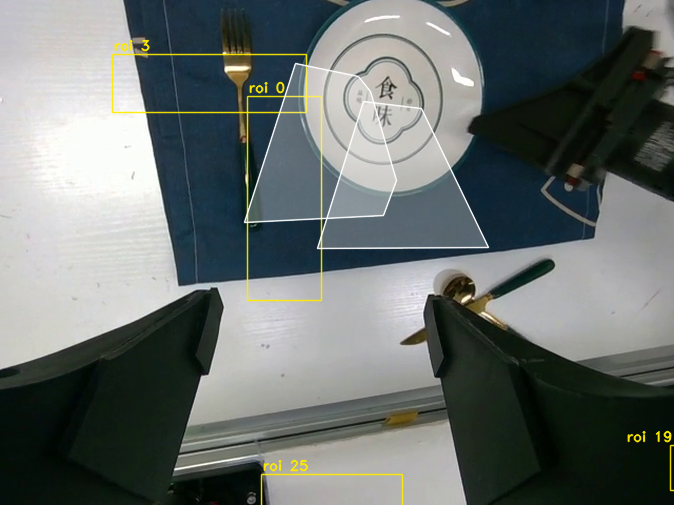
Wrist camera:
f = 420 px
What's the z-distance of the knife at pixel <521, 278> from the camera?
46.7 cm.
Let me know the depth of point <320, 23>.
36.8 cm.
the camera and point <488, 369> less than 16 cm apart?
Yes.
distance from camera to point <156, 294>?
40.6 cm.
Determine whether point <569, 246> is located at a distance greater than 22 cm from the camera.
Yes.
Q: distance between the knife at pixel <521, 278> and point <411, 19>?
29.4 cm.
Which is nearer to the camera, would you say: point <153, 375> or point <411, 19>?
Point <153, 375>.
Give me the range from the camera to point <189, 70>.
35.9 cm.
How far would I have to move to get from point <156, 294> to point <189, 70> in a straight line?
21.2 cm.
